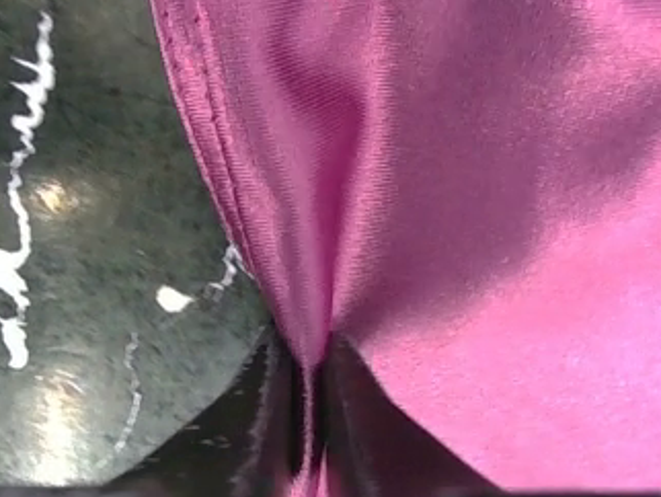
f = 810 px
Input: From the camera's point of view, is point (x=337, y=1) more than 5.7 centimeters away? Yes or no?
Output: yes
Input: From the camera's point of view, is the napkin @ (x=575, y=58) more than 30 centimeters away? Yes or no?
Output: no
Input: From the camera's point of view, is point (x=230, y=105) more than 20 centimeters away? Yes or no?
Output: no
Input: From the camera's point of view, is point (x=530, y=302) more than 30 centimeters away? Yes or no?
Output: no
